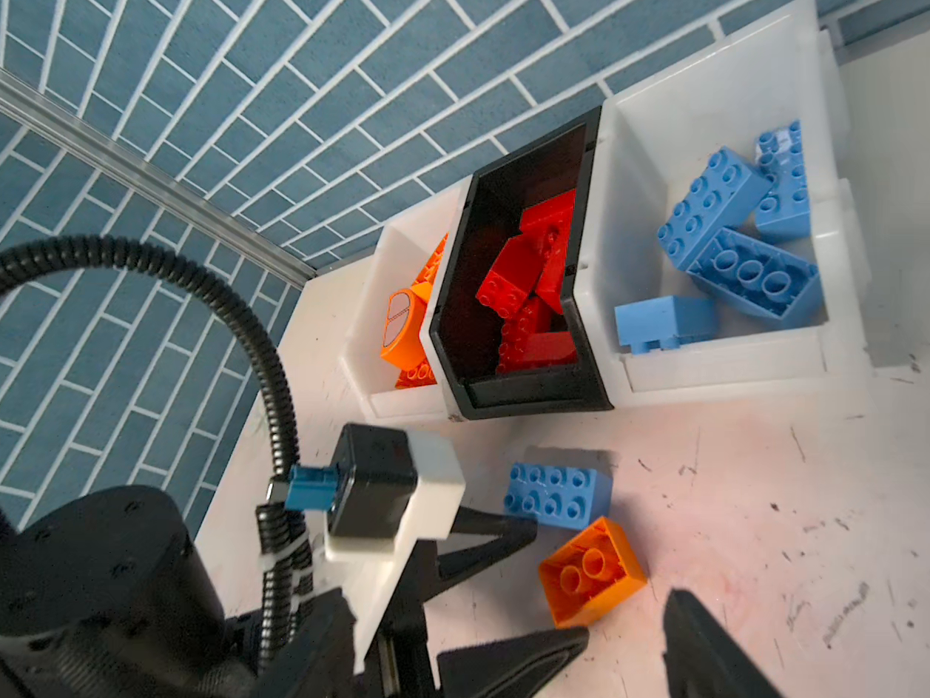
(1) Once the picture is rotated 180 degrees, which would have the smaller top-origin y pixel value, the orange brick at 593,573 or the light blue brick at 726,193?
Options: the orange brick | the light blue brick
Solution: the orange brick
(2) If the image is revealed gradually from the bottom up, which of the light blue brick at 726,193 or the orange brick at 593,573 appears last?
Options: the orange brick | the light blue brick
Solution: the light blue brick
(3) Which side of the image centre is crowded by the light blue brick at 726,193, left or right?
Options: right | left
Solution: right
